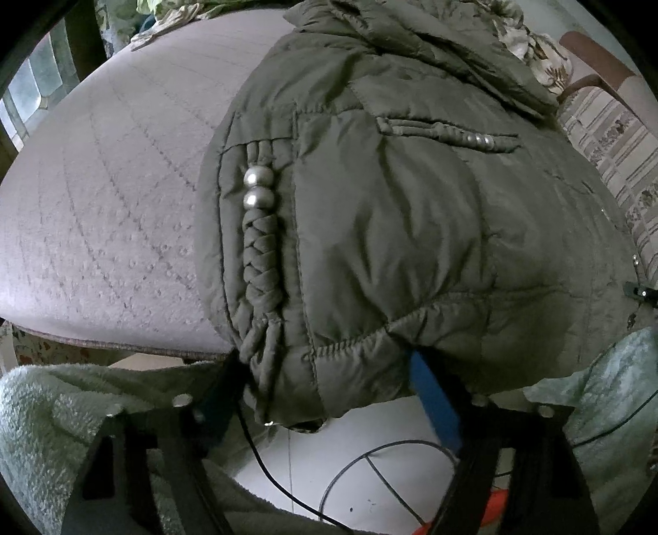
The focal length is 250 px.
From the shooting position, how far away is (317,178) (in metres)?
0.092

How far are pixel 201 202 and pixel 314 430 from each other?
1.519ft

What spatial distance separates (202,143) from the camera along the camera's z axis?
0.109 m

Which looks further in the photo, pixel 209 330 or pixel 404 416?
pixel 404 416

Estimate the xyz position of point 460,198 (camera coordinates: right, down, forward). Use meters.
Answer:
(0.058, -0.036, 0.095)

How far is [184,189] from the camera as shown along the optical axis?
10.1cm

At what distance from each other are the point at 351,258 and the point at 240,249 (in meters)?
0.042

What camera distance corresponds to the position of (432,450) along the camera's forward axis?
43.5cm

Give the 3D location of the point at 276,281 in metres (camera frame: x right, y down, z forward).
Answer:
(-0.019, 0.000, 0.091)

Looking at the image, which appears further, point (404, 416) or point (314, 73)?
point (404, 416)

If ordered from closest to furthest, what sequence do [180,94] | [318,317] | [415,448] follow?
[318,317] < [180,94] < [415,448]

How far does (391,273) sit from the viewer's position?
0.090 m

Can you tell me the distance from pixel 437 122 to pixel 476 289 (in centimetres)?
9.1

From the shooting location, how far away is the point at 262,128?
0.308ft

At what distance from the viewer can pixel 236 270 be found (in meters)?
0.090

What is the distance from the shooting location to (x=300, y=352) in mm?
91

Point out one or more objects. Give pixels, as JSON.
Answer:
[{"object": "bed", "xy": [103, 214]}]

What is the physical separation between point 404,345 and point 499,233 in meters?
0.071
